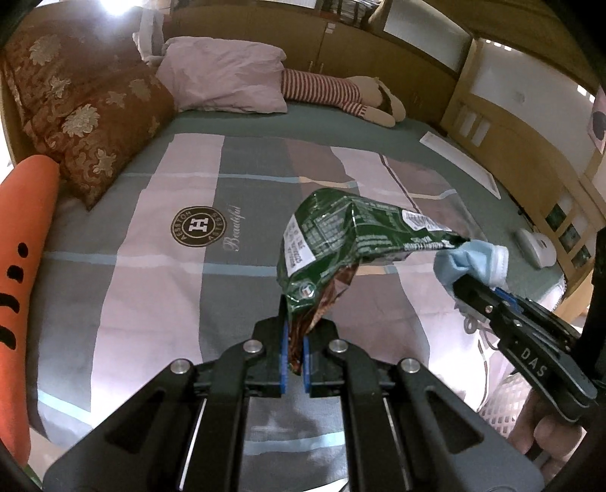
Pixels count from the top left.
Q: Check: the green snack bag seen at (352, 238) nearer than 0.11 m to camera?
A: Yes.
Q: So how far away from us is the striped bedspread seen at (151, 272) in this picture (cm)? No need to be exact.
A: About 25 cm.
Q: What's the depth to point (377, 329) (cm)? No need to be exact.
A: About 26 cm.
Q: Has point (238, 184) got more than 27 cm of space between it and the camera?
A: Yes.
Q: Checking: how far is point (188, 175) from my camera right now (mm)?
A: About 386 mm.
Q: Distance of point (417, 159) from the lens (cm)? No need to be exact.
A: About 71 cm.
